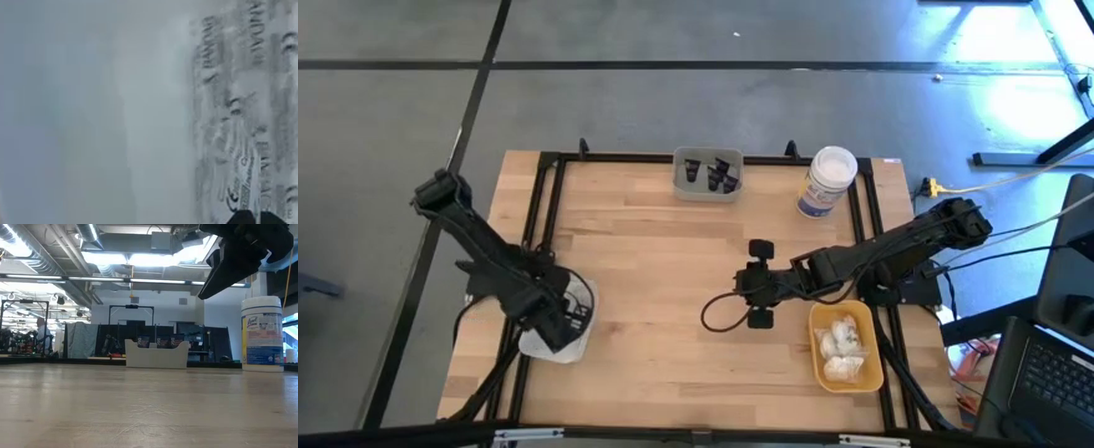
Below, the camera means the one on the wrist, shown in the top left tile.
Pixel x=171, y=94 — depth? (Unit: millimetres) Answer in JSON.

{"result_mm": 171}

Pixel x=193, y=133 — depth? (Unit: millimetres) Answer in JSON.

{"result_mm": 169}

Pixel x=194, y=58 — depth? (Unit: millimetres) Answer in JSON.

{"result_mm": 165}

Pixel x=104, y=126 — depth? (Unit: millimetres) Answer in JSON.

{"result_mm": 179}

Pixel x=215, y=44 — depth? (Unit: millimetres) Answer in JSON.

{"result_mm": 161}

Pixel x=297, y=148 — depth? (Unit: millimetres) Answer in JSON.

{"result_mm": 152}

